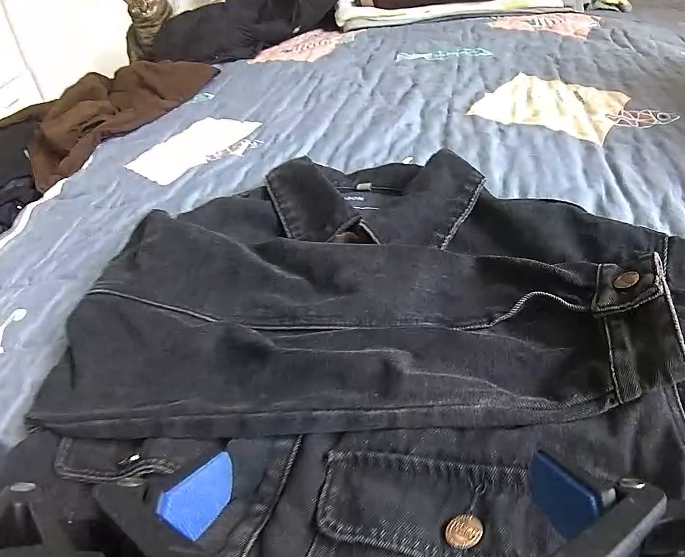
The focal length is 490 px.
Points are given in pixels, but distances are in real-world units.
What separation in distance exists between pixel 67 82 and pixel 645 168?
91.57 inches

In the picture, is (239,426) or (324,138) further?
(324,138)

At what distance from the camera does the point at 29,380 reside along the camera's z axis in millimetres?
384

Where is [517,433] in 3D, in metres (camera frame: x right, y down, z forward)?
(0.089, 0.078, 0.232)

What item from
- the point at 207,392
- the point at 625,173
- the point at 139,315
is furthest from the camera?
the point at 625,173

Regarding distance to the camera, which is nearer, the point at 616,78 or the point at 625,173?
the point at 625,173

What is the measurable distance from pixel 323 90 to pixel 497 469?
68.9 cm

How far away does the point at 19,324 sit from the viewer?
0.463 meters

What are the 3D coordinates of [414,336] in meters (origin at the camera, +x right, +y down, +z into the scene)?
(0.044, 0.035, 0.298)

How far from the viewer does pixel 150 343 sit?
0.338 m

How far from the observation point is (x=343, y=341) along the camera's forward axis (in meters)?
0.310

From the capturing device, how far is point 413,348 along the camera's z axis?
0.293m

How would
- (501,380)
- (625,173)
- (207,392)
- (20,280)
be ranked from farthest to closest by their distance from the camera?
1. (20,280)
2. (625,173)
3. (207,392)
4. (501,380)

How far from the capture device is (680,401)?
0.210 meters

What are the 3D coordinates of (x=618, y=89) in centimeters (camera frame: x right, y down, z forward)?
(37.5, -27.7, 57.9)

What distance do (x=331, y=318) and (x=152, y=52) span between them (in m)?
1.309

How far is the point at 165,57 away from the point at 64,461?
1.225 metres

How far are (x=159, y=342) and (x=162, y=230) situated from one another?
0.113 m

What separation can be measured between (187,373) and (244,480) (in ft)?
0.306

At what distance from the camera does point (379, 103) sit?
26.48 inches

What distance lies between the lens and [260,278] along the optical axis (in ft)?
1.215

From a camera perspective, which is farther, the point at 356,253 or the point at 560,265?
the point at 356,253

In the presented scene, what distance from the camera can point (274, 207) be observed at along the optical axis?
17.48 inches
